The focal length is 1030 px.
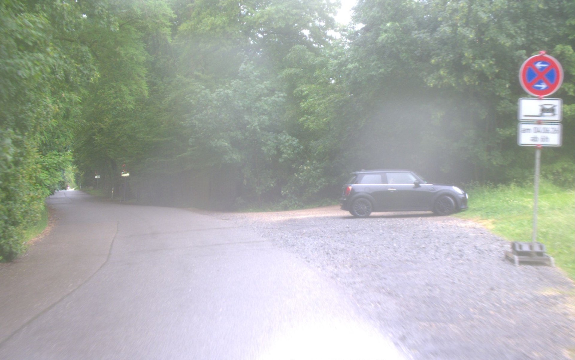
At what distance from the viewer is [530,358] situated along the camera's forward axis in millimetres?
8223

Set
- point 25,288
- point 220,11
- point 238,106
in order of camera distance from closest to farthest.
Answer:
point 25,288 < point 238,106 < point 220,11

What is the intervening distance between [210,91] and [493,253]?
86.7 ft

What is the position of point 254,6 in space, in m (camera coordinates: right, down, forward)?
(-1.45, -7.75, 47.15)

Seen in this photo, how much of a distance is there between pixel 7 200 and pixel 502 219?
12.7m

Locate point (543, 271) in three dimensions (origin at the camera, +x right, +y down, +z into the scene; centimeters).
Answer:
(359, 132, 1430)

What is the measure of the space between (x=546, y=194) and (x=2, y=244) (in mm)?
18756

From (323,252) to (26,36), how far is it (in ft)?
21.5

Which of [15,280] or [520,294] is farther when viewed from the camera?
[15,280]

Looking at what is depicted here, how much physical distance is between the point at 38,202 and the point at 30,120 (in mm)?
2319

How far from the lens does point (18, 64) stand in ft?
53.8

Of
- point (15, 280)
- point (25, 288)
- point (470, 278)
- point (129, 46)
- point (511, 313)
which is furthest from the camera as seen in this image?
point (129, 46)

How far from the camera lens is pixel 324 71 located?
143 ft

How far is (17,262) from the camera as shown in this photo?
20.5m

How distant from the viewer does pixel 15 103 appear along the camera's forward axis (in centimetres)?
1982

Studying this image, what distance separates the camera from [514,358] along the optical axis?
8189 millimetres

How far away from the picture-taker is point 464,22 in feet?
113

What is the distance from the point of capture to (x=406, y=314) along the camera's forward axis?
34.9 ft

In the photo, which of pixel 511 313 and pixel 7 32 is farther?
pixel 7 32

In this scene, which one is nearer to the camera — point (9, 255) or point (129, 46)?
point (9, 255)

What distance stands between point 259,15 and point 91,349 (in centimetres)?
3790

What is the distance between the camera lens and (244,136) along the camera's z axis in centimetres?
4196

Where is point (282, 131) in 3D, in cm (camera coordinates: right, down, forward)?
(-14, -194, 4461)
